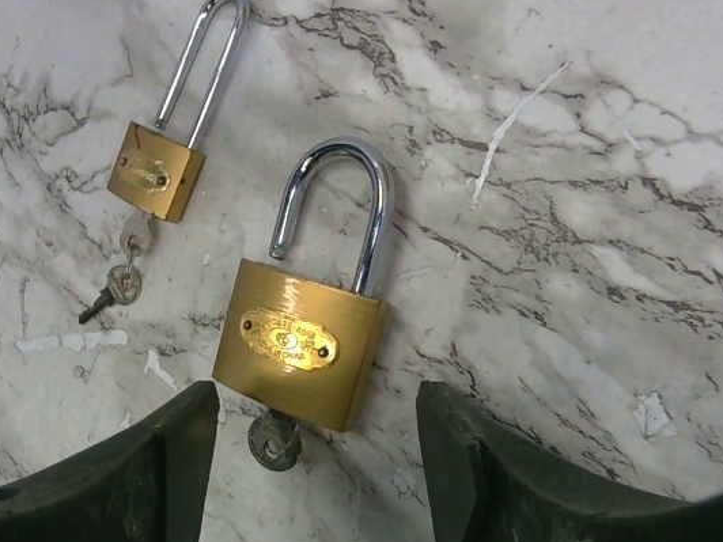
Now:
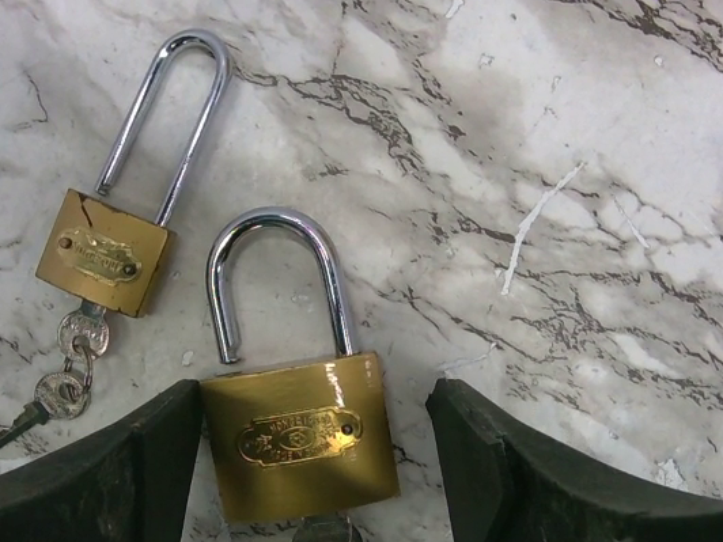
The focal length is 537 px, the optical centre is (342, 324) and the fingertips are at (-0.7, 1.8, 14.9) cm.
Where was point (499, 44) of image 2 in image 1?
out of view
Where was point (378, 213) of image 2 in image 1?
[360, 130]
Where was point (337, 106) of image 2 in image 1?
[333, 36]
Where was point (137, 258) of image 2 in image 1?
[167, 172]
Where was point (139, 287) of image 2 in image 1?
[167, 195]
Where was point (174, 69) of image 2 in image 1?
[215, 23]
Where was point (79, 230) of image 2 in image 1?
[131, 150]
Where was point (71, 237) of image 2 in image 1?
[126, 156]
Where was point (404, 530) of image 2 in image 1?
[363, 430]
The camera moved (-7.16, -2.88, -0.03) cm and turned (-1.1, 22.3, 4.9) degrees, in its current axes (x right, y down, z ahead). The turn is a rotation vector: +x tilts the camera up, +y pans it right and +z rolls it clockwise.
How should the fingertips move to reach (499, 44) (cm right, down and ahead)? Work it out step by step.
Same point in image 1: out of view, so can't triangulate
Estimated depth: about 14.8 cm
Right of the camera = (x - centre x) * depth / focal length = (499 - 342) * 14.8 / 537 = 4.3 cm
Down from the camera = (y - centre y) * depth / focal length = (44 - 324) * 14.8 / 537 = -7.7 cm
From the fingertips = (right, down, depth) - fingertips = (4.3, -7.7, 14.8) - (-0.7, 1.8, 14.9) = (5.0, -9.5, -0.1) cm
Would closing now pinch that exact spot? no
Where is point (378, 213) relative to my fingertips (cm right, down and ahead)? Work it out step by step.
Same point in image 1: (360, 130)
Lens distortion: small
With the camera's turn undone = (360, 130) rotated by (1.1, -22.3, -4.9) degrees = (123, 112)
Shift in x = 123 - 378 = -255 px
Pixels from centre = 123 - 342 = -219 px
Depth = (focal length * move right - pixels from centre * move ahead) / shift = (537 * (-7.16) - (-219) * (-0.03)) / (-255) = (-3844.92 - 6.57) / (-255) = -3851.49 / (-255) = 15.1 cm
Right of the camera = (x - centre x) * depth / focal length = (378 - 342) * 15.1 / 537 = 1.0 cm
Down from the camera = (y - centre y) * depth / focal length = (213 - 324) * 15.1 / 537 = -3.1 cm
From the fingertips = (right, down, depth) - fingertips = (1.0, -3.1, 15.1) - (-0.7, 1.8, 14.9) = (1.7, -4.9, 0.2) cm
Would closing now pinch that exact spot? no
